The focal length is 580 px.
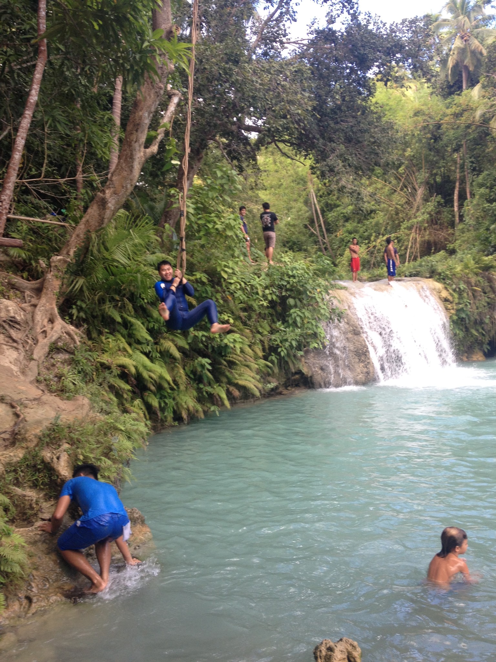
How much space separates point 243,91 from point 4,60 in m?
5.90

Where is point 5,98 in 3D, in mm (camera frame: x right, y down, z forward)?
(-4113, -3944, 9844)

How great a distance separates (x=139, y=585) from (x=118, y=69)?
23.8 ft

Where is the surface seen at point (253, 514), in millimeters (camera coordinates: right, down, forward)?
(57, 2104, 6668)

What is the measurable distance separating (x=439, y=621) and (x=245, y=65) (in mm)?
12606

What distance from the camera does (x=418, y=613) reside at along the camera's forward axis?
4.57m

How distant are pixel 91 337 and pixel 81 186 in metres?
3.11

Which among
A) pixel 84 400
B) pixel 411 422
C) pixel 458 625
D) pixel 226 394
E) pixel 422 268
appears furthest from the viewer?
pixel 422 268

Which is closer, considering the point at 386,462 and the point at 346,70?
the point at 386,462

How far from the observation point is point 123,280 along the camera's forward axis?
9.88 meters

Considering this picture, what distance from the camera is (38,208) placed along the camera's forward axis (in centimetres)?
1077

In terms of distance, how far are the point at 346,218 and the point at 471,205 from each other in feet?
30.4

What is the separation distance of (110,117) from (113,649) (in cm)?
1023

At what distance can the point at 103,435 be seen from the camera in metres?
6.68

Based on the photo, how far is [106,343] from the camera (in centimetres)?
966

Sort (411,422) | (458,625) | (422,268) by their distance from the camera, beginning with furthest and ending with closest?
1. (422,268)
2. (411,422)
3. (458,625)

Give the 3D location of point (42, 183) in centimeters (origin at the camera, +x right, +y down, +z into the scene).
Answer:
(-363, -260, 1025)

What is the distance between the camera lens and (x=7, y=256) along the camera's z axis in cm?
934

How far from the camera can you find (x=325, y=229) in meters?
34.9

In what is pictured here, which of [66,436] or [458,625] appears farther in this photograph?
[66,436]

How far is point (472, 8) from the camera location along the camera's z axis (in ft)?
125

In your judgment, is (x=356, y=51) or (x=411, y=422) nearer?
(x=411, y=422)

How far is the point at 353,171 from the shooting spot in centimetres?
1672
